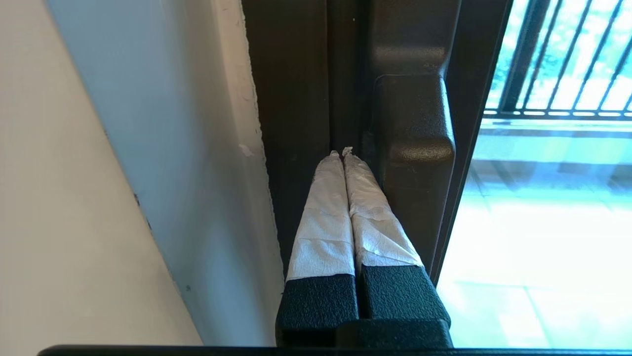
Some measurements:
1. Would point (309, 164) be more than 89mm from the camera in this shot?
[A] Yes
[B] No
A
